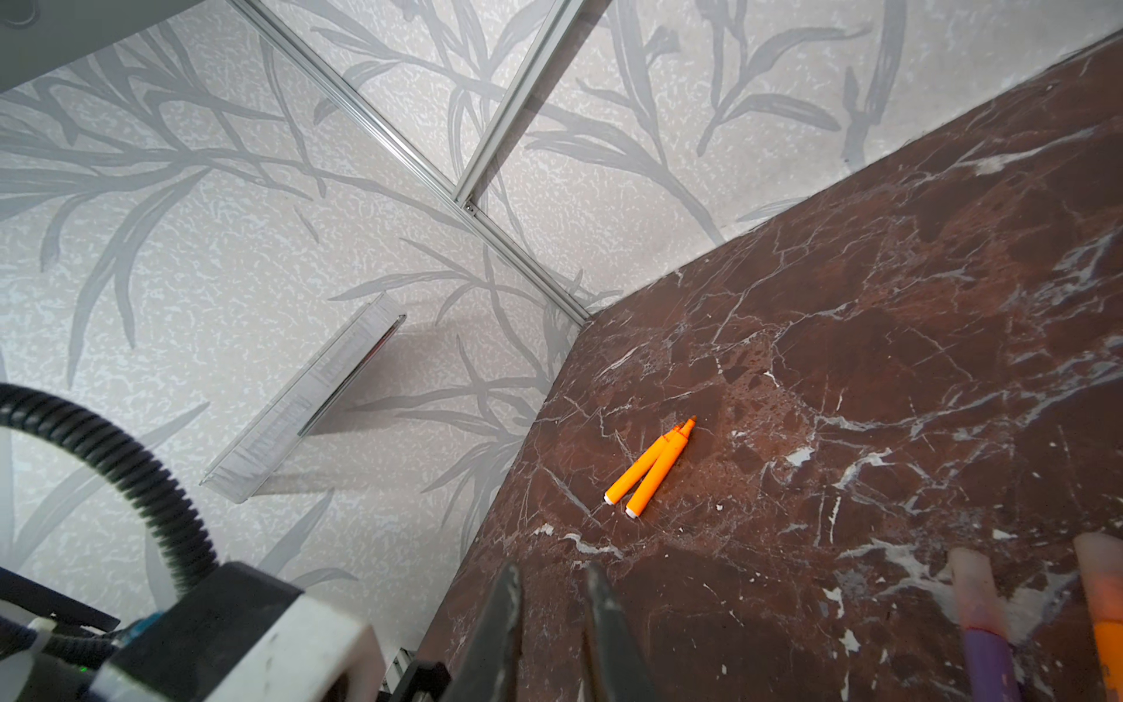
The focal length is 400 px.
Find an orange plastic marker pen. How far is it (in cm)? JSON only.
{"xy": [676, 440], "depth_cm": 42.8}
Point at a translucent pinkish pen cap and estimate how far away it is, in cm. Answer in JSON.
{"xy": [972, 578], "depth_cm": 19.7}
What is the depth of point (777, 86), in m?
0.492
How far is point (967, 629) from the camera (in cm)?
19.0
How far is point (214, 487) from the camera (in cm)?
52.3
